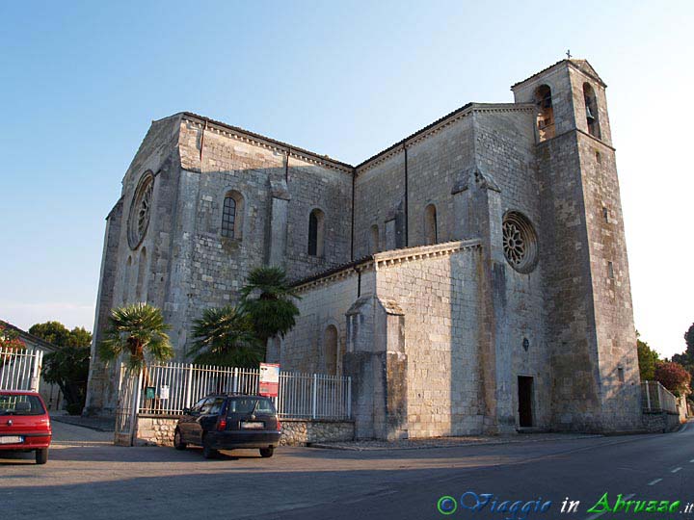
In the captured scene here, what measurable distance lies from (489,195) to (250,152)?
12166 mm

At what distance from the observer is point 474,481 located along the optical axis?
30.2 feet

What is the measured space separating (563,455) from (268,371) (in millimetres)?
8305

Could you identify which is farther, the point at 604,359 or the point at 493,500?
the point at 604,359

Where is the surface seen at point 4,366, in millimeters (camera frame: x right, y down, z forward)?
(-8294, 2578, 13680)

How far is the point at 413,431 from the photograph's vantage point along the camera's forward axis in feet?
63.0

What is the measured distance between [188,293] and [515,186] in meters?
15.6

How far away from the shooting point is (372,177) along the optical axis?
103 feet

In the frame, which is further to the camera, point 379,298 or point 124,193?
point 124,193

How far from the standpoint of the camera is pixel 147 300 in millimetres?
23812

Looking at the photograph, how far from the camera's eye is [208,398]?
45.6ft

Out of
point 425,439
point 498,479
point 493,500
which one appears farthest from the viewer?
point 425,439

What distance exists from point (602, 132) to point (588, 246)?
704 cm

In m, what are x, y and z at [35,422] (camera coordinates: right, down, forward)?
(-5.87, 3.06, 10.65)

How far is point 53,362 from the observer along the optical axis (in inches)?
1357

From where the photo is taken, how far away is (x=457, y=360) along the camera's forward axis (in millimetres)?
21172

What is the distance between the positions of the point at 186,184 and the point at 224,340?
916 centimetres

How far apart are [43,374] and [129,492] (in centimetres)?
3235

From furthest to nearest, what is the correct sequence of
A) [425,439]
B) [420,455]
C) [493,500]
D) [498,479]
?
[425,439], [420,455], [498,479], [493,500]

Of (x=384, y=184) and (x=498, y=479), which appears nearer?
(x=498, y=479)

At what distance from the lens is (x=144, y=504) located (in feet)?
23.5

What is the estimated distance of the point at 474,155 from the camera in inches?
972

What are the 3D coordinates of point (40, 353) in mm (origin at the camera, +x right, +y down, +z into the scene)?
(-7613, 2330, 14016)
